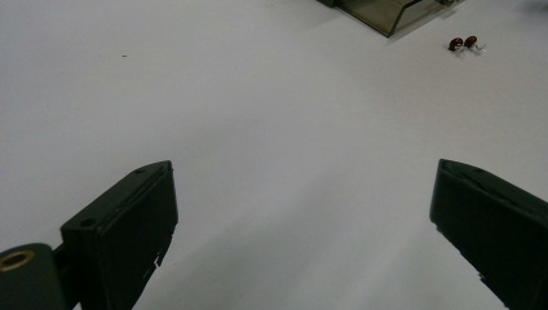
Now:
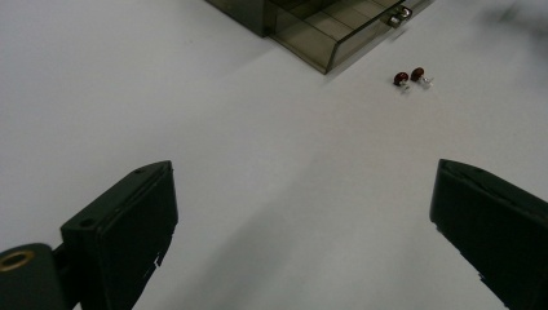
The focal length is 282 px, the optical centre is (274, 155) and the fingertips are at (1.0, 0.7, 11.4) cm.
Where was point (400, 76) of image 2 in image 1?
[455, 41]
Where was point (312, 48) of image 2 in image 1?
[376, 17]
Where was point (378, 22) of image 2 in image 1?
[432, 2]
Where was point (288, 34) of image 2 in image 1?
[356, 5]
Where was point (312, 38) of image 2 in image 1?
[377, 8]
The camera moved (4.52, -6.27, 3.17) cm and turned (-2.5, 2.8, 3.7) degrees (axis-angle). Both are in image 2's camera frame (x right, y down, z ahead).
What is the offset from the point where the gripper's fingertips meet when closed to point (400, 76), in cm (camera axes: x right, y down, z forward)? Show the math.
Same point in image 1: (455, 41)
Lens distortion: small
Without the rotation = (455, 41) rotated by (2.5, -2.8, -3.7) degrees = (431, 19)
Parallax in y = 19 - 76 = -57 px
Pixels from centre = 19 - 155 = -136 px
Depth = (focal length * move down - pixels from centre * move ahead) / parallax = (282 * (-6.27) - (-136) * 3.17) / (-57) = (-1768.14 - (-431.12)) / (-57) = -1337.02 / (-57) = 23.5 cm
Right of the camera ~ 10.6 cm
Down from the camera ~ -6.7 cm
From the fingertips = (right, down, depth) - fingertips = (10.6, -6.7, 23.5) - (1.0, 0.7, 11.4) = (9.6, -7.4, 12.1) cm
Is that point where the fingertips would close? no
